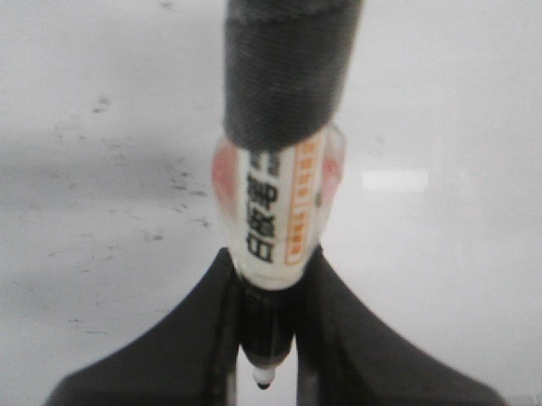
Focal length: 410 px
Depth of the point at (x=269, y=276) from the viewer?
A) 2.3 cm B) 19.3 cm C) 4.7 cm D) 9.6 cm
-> D
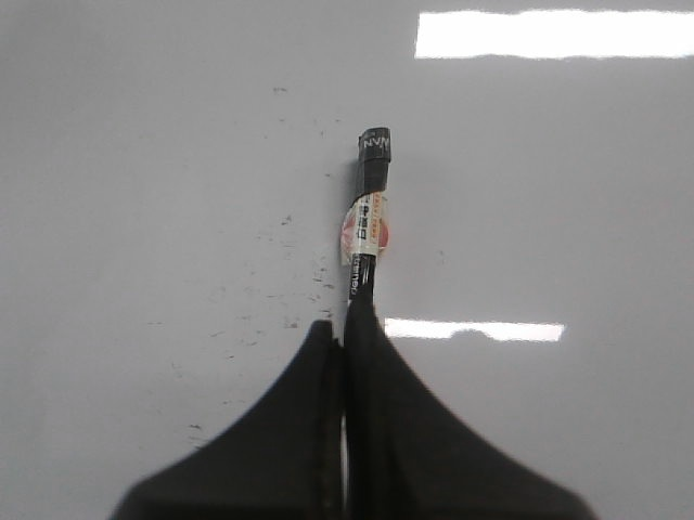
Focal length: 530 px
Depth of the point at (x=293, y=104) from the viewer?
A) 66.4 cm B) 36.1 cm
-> B
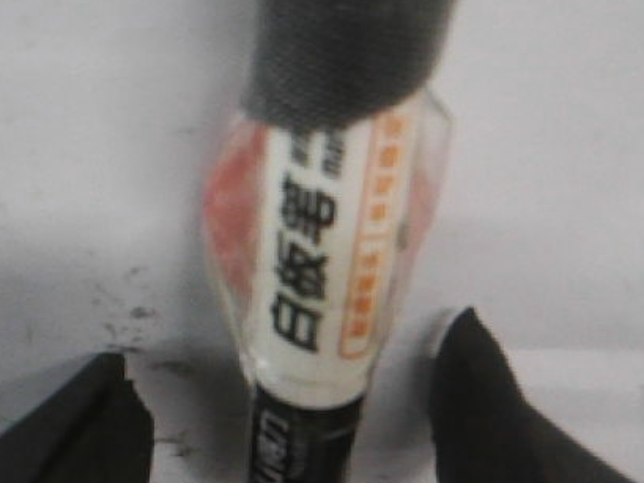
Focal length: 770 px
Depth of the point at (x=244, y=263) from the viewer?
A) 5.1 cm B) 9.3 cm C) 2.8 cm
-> B
